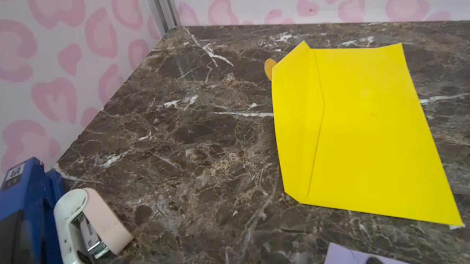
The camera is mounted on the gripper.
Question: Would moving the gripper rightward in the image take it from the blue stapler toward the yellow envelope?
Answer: yes

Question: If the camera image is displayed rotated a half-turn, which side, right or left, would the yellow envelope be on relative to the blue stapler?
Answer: left

